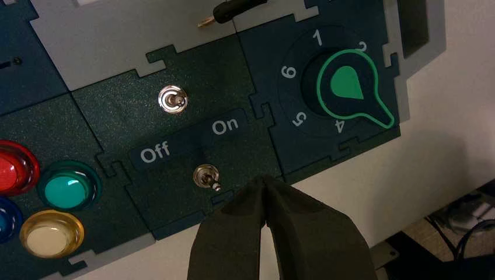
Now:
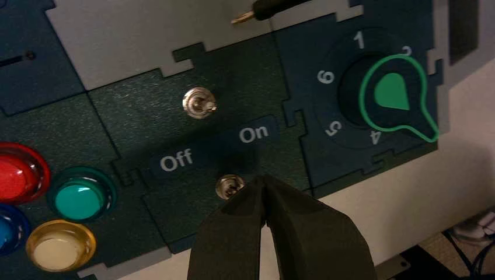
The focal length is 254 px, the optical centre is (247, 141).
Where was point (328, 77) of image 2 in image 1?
[291, 72]
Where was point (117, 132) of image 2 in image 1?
[99, 128]
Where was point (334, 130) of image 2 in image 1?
[300, 121]
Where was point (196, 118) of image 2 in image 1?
[170, 113]
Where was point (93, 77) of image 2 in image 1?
[74, 79]
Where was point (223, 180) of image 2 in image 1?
[199, 169]
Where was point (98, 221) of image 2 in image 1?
[85, 210]
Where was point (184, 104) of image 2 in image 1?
[159, 101]
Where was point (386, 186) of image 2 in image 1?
[365, 176]
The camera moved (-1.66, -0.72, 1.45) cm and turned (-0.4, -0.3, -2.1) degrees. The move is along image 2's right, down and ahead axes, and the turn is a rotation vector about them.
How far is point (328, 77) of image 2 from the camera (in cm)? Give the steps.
Match in image 1: (291, 72)
Lens distortion: small
Without the rotation = (291, 72) rotated by (0.4, 0.3, 2.1) degrees = (295, 72)
Parallax in x = 295 − 328 = -33 px
Pixels from centre = 295 − 247 = 48 px
Depth = (focal length × move right − pixels from centre × move ahead) ÷ parallax = (254 × (-1.66) − 48 × 1.45) ÷ (-33) = (-421.64 − 69.6) ÷ (-33) = -491.24 ÷ (-33) = 14.9 cm
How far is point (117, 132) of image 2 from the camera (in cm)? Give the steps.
Match in image 1: (99, 128)
Lens distortion: small
Without the rotation = (99, 128) rotated by (0.4, 0.3, 2.1) degrees = (101, 121)
Parallax in x = 101 − 117 = -16 px
Pixels from centre = 101 − 247 = -146 px
Depth = (focal length × move right − pixels from centre × move ahead) ÷ parallax = (254 × (-1.66) − (-146) × 1.45) ÷ (-16) = (-421.64 − (-211.7)) ÷ (-16) = -209.94 ÷ (-16) = 13.1 cm
